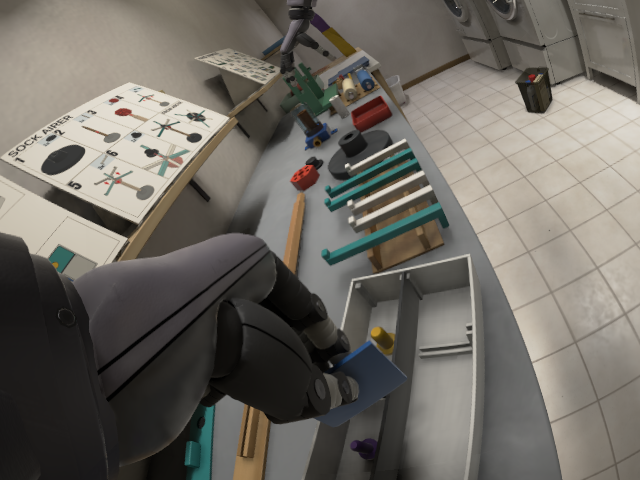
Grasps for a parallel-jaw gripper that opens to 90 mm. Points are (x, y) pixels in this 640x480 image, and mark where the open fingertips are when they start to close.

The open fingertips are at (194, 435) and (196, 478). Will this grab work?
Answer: Yes

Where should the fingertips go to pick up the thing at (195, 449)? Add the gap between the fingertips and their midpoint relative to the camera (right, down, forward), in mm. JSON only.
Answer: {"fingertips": [[192, 478], [198, 434]], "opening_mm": 67, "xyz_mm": [-165, 286, 297]}

